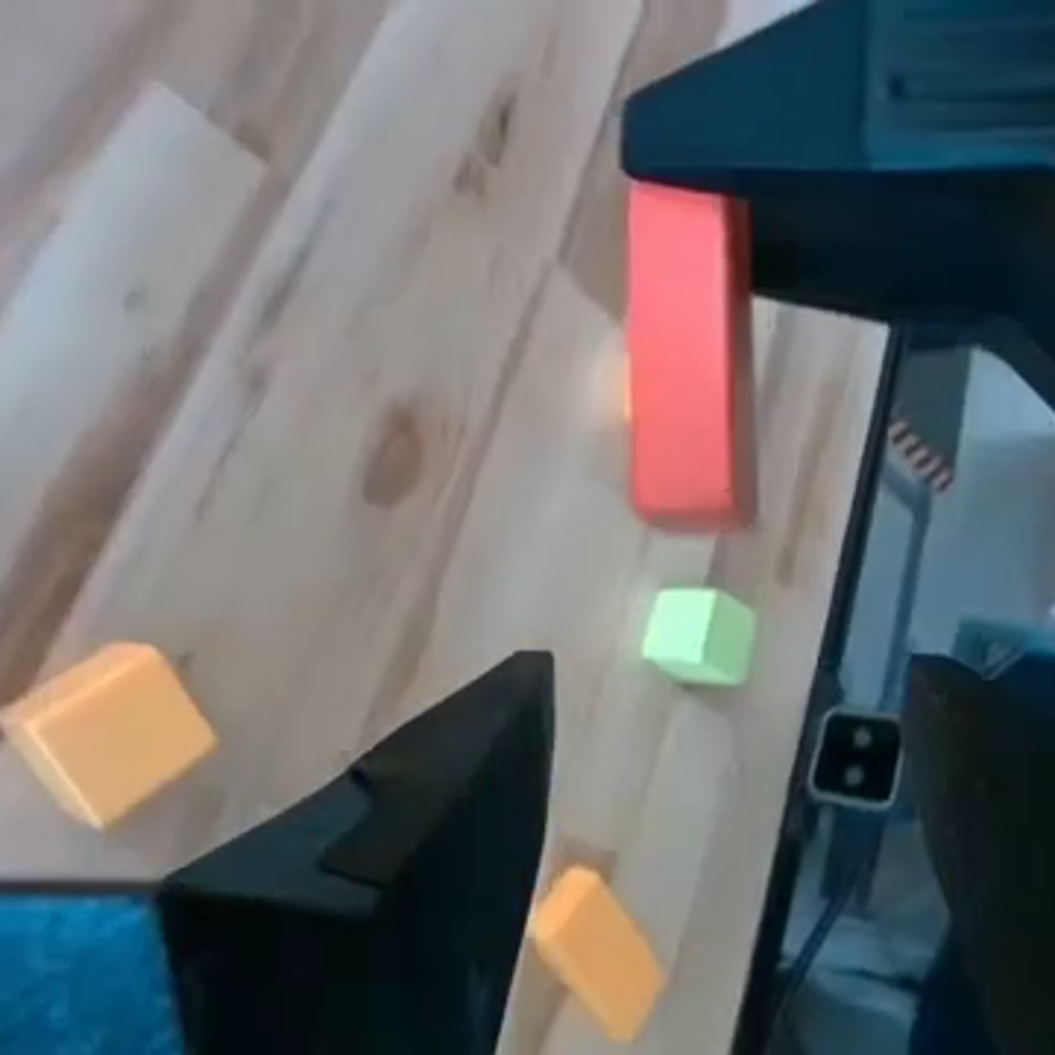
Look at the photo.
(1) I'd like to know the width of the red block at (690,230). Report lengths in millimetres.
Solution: 17 millimetres
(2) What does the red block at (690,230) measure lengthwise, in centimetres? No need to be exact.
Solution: 5 centimetres
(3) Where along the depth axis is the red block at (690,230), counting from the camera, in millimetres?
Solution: 136 millimetres
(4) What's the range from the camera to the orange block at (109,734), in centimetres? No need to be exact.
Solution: 21 centimetres
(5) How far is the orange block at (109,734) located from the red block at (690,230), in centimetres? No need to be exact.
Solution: 17 centimetres
